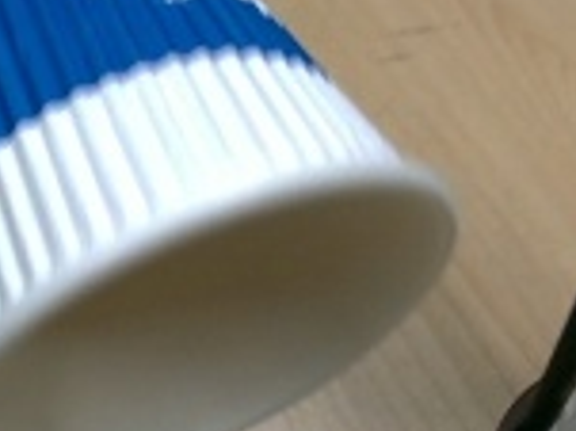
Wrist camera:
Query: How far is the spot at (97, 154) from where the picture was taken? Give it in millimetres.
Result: 89
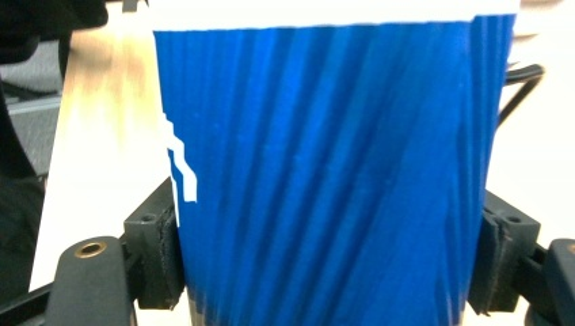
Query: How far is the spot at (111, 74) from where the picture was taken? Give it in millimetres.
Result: 317
